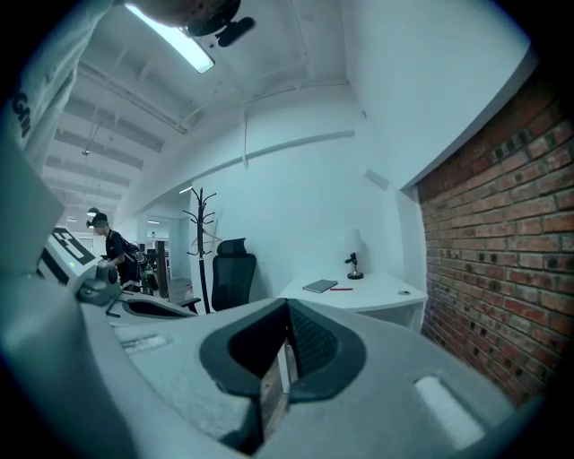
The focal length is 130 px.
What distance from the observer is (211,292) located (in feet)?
5.216

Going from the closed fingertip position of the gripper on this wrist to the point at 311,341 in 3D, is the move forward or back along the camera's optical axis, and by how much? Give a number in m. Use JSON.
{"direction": "back", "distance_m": 0.035}

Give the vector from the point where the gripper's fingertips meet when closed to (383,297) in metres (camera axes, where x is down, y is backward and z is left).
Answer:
(0.319, -0.488, -0.527)

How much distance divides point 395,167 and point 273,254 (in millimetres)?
1400

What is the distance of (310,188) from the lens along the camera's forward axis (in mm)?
1355

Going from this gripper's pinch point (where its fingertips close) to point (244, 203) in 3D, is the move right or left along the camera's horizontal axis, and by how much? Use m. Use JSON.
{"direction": "left", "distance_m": 0.506}

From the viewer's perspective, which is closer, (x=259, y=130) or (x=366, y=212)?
(x=366, y=212)

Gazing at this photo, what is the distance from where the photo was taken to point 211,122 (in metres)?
2.014

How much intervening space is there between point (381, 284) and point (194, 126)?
12.838 feet

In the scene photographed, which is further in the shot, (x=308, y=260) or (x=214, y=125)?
(x=214, y=125)

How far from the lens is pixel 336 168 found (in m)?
1.294

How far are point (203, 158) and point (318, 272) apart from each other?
240.9 centimetres

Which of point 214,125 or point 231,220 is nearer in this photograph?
point 231,220

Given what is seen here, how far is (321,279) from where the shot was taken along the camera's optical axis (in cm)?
111.7

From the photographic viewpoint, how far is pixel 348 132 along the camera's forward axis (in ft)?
4.088

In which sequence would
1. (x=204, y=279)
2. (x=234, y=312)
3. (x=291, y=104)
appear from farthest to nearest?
(x=291, y=104) > (x=204, y=279) > (x=234, y=312)

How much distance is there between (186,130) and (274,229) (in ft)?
10.179

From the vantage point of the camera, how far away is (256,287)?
4.671ft

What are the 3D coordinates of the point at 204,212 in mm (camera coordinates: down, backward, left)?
(-237, -1806, 1197)

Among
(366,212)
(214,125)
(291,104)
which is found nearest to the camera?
(366,212)

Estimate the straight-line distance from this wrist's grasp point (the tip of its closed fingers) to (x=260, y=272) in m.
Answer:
1.416

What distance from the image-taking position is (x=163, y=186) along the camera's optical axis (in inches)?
90.06

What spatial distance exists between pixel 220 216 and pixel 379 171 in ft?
6.140

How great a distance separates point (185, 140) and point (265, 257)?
10.220ft

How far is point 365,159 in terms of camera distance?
1.076 meters

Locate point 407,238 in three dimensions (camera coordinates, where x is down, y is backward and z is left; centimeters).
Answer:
(8.0, -89.2, -98.5)

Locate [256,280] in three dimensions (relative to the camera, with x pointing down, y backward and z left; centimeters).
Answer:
(57.7, -143.2, 34.1)
